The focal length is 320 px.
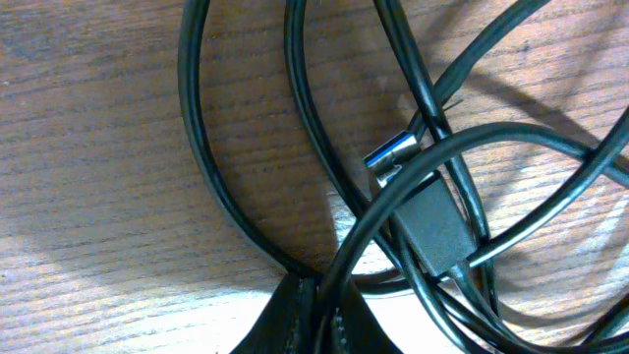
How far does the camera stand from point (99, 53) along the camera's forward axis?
0.074m

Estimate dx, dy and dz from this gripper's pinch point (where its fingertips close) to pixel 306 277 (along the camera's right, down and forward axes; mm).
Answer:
(-2, -4, -2)

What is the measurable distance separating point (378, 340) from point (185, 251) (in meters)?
0.059

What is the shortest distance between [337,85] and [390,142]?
0.021 m

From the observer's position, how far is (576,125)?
0.095 metres

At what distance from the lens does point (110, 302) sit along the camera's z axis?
9.2cm

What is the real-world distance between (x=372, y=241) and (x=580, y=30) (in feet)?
0.269

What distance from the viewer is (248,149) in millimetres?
85

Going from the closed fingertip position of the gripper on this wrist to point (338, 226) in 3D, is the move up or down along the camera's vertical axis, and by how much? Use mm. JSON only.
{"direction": "up", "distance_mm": 19}

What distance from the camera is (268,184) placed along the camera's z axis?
0.088 m

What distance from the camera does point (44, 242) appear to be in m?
0.084

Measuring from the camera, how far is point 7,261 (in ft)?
0.278

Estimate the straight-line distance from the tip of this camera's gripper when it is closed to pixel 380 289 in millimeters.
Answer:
21

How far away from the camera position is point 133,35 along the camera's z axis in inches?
2.89

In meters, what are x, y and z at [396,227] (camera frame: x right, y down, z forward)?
(0.020, 0.013, 0.082)

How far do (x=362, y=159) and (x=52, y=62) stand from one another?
0.079m

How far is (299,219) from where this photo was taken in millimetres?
92

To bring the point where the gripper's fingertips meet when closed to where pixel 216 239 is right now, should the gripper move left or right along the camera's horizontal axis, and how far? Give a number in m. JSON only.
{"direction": "left", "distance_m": 0.027}

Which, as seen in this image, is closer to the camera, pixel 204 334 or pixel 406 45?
pixel 406 45

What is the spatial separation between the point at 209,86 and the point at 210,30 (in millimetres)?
13

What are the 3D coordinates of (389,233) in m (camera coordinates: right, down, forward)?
(0.020, 0.016, 0.089)

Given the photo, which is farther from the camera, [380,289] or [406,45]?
[380,289]

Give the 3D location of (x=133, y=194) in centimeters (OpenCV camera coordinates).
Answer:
(-4.8, 0.4, 8.4)

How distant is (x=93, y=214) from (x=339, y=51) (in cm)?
7.7
